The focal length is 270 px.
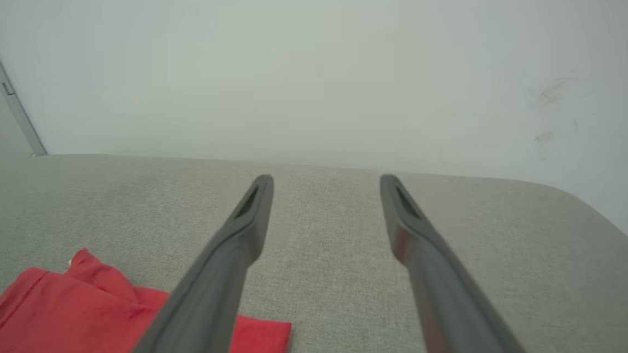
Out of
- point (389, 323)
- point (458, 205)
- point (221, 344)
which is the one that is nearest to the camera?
point (221, 344)

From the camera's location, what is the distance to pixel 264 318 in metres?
0.232

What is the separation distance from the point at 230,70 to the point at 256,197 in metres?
0.590

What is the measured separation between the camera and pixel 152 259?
0.290 m

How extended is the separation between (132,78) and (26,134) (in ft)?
1.609

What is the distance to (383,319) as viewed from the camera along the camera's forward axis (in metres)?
0.228

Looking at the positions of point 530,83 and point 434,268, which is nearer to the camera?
point 434,268

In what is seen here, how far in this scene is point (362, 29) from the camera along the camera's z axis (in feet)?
1.682

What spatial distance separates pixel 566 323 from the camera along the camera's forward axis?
0.220m

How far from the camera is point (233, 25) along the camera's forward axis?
1.820 ft

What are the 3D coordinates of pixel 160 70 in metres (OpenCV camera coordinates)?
(-0.363, -0.251, 0.638)

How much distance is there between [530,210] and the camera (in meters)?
0.362

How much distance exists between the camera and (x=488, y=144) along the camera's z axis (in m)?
0.573

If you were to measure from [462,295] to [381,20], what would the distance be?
1.811 ft

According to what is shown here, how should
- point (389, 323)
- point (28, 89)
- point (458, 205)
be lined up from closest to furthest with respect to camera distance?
point (389, 323) < point (458, 205) < point (28, 89)

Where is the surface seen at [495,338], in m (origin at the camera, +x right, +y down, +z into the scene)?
(0.038, 0.034, 0.055)

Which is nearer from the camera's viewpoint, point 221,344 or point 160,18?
point 221,344

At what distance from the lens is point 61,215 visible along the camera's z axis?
359 mm

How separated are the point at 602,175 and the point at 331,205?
64.0 cm

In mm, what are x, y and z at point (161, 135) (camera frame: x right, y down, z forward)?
(-408, -110, 729)

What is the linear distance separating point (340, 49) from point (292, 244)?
415 millimetres

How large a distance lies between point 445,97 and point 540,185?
0.779 feet

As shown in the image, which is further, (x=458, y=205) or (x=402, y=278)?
(x=458, y=205)
